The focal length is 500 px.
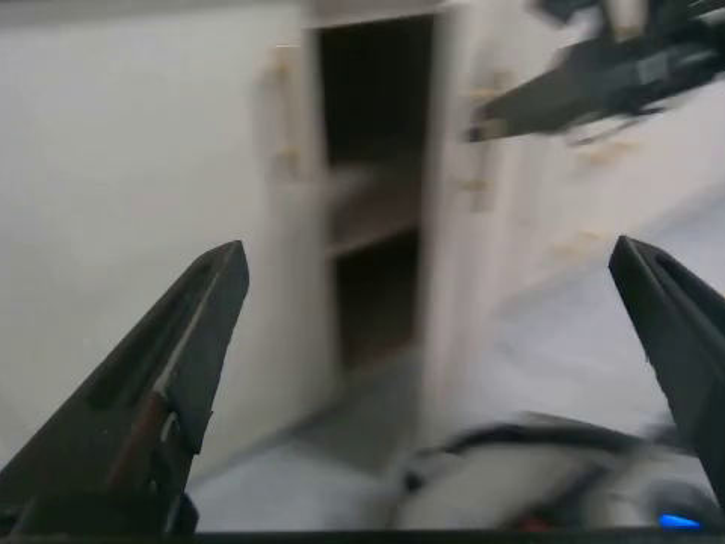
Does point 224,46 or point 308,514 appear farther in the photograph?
point 308,514

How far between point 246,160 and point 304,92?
83mm

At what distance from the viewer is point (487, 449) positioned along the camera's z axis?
62.9 centimetres

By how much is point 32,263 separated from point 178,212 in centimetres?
12.0

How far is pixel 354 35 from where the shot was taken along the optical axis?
0.462 m

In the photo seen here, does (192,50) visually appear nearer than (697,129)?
Yes

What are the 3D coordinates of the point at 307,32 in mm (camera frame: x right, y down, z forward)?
(-48, -210, 435)

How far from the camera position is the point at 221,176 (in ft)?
1.512

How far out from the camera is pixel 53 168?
0.383 m

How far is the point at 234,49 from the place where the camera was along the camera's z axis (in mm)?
410

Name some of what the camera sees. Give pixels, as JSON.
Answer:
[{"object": "shelf", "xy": [366, 212]}]

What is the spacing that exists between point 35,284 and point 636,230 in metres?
1.127

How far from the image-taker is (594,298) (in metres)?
1.182

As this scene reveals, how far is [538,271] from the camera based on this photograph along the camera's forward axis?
0.912 m

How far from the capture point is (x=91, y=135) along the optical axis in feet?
1.263

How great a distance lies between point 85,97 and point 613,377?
41.73 inches

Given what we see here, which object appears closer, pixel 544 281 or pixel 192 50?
pixel 192 50

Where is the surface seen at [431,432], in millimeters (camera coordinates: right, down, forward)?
(133, 310, 933)
